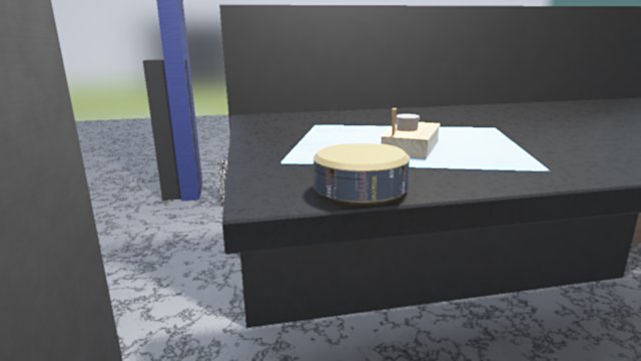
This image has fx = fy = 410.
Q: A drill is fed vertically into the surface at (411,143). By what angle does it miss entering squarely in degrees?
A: 89
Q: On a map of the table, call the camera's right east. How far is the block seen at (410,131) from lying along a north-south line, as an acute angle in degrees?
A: 23
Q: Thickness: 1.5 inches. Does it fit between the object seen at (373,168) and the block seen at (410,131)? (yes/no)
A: Yes.
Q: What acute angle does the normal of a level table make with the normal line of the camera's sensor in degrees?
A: 72
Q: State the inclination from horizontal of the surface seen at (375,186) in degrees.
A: 90
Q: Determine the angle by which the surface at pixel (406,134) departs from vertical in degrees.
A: 84
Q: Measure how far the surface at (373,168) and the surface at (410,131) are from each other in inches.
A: 7.4
